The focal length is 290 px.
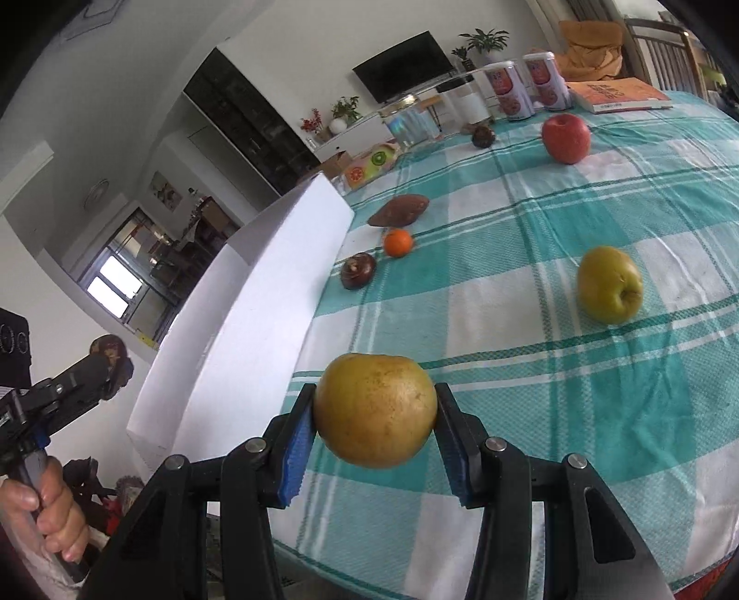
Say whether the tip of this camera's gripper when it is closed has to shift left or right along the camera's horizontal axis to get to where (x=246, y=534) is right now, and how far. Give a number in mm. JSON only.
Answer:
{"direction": "left", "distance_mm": 28}

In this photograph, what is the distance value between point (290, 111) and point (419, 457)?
338.8 centimetres

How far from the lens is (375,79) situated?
6.776 feet

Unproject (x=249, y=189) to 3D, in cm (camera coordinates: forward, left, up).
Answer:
(392.0, 200.1, 206.0)

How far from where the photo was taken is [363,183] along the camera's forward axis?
0.549 m

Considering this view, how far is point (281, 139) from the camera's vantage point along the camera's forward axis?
2.690m

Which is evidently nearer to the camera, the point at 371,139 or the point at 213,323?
the point at 213,323

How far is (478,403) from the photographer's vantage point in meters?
0.172

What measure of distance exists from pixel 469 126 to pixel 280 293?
0.471 metres

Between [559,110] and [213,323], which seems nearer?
[559,110]

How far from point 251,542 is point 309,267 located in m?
0.342

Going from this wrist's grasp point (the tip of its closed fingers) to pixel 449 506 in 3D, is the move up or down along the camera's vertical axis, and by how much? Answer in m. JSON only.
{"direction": "down", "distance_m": 0.077}

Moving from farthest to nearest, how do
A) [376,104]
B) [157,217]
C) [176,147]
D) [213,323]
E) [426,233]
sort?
[157,217] → [176,147] → [376,104] → [213,323] → [426,233]

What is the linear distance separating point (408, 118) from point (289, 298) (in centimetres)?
41.8

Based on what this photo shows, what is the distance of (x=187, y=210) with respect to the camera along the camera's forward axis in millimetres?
3844

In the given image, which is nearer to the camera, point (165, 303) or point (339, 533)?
point (339, 533)

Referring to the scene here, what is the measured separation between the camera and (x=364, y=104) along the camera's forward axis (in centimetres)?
233.7

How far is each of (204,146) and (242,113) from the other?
1.506 m

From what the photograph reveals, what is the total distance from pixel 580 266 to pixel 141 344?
3599 mm

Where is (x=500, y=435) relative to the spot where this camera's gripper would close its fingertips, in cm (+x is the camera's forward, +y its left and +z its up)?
(2.1, -7.6, -3.5)

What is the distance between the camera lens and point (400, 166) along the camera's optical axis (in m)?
0.514

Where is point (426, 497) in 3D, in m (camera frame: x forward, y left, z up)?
(0.151, -0.033, -0.113)

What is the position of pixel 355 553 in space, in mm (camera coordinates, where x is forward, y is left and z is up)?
(147, 13, -163)

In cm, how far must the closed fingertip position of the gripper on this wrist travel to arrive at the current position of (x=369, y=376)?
3.9

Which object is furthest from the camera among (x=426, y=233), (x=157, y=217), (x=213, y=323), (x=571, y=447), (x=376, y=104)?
(x=157, y=217)

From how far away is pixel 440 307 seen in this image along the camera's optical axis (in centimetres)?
24.3

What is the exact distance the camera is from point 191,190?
3536 millimetres
